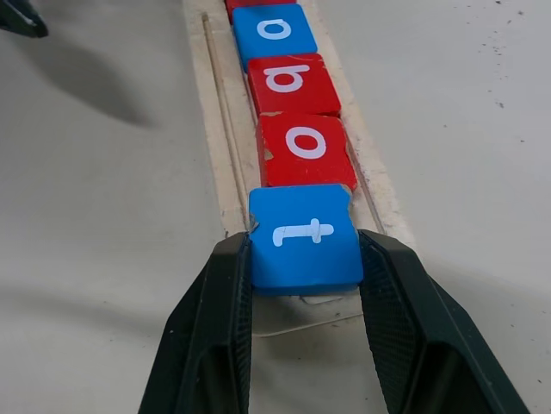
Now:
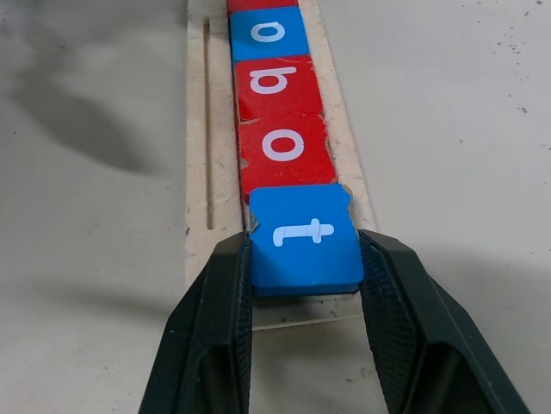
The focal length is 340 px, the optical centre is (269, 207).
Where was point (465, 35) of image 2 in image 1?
[455, 34]
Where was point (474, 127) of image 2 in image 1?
[459, 116]
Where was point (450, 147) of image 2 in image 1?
[437, 131]
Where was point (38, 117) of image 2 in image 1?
[39, 69]
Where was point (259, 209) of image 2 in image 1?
moved
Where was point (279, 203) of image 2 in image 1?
moved
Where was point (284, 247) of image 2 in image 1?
moved
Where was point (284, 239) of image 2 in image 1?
moved
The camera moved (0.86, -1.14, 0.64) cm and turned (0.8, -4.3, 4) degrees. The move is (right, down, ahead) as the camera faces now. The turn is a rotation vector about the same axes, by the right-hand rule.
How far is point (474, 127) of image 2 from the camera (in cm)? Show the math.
Match in image 1: (459, 116)
Lens distortion: small
Corrected for the turn = (459, 116) rotated by (-0.8, 4.3, -4) degrees = (486, 103)
Shift in y = 103 - 127 = -24 px
Pixels from centre = 103 - 207 = -104 px
Depth = (focal length × move down - pixels from centre × move ahead) / shift = (340 × (-1.14) - (-104) × 0.64) / (-24) = (-387.6 - (-66.56)) / (-24) = -321.04 / (-24) = 13.4 cm
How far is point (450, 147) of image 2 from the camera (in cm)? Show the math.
Match in image 1: (437, 131)
Lens distortion: small
Corrected for the turn = (437, 131) rotated by (-0.8, 4.3, -4) degrees = (463, 120)
Shift in y = 120 - 147 = -27 px
Pixels from centre = 120 - 207 = -87 px
Depth = (focal length × move down - pixels from centre × move ahead) / shift = (340 × (-1.14) - (-87) × 0.64) / (-27) = (-387.6 - (-55.68)) / (-27) = -331.92 / (-27) = 12.3 cm
